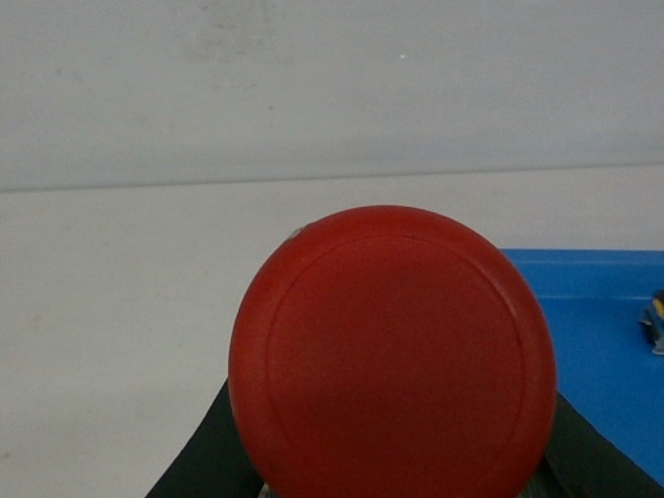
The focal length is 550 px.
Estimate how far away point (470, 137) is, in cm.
53.8
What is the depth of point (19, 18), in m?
0.470
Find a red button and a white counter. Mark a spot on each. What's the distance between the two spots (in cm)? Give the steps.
Red button: pixel (392, 365), depth ≈ 6.3 cm
White counter: pixel (55, 302), depth ≈ 42.2 cm
Gap across the image ≈ 22.6 cm
Depth gap = 42.2 - 6.3 = 35.9 cm
Total distance = sqrt(gap across the image^2 + depth gap^2) = sqrt(22.6^2 + 35.9^2) = 42.4 cm
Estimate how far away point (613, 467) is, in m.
0.063
